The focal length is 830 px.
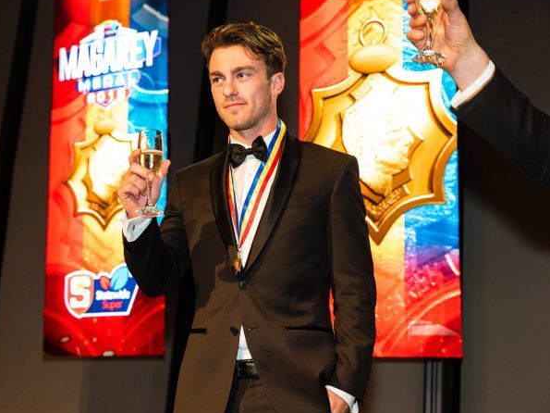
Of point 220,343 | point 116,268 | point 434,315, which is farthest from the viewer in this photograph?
point 116,268

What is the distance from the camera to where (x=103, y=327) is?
4.36m

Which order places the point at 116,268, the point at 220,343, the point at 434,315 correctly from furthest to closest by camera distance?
the point at 116,268 > the point at 434,315 > the point at 220,343

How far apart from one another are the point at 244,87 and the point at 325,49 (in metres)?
1.41

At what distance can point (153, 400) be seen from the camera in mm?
4346

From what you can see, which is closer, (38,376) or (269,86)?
(269,86)

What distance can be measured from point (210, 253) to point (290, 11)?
221 centimetres

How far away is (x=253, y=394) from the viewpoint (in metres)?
2.31

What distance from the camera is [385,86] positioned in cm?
374

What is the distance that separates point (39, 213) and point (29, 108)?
685 mm

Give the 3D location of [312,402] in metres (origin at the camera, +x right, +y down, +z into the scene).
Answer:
(0.10, 0.54, 2.30)

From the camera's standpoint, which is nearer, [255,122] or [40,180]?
[255,122]

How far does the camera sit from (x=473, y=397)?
3675mm

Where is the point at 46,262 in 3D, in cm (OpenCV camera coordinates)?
(-127, 31, 459)

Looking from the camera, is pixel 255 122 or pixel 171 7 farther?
pixel 171 7

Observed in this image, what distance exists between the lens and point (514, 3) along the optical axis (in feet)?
12.7

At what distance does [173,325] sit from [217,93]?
1999mm

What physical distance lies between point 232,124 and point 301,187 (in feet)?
0.98

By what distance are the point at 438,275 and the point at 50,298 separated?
86.1 inches

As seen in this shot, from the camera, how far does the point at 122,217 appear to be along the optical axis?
8.30ft

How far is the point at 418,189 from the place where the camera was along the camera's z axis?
143 inches

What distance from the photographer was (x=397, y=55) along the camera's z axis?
3749mm

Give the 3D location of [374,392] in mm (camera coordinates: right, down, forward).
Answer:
(458, 851, 3825)
